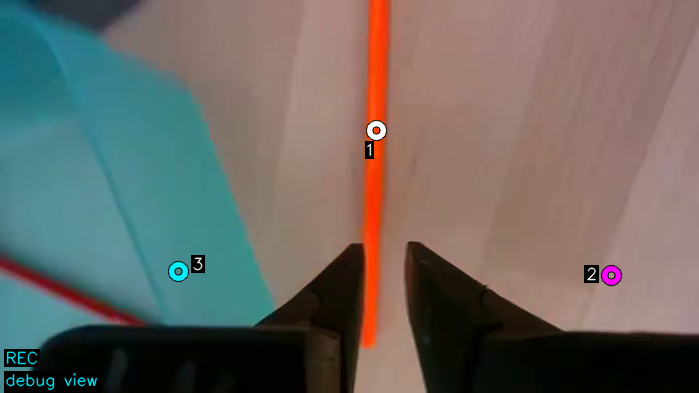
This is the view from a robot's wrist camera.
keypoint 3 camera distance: 17.9 cm
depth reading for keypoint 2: 14.4 cm
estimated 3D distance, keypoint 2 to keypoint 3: 19.8 cm
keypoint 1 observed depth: 14.5 cm
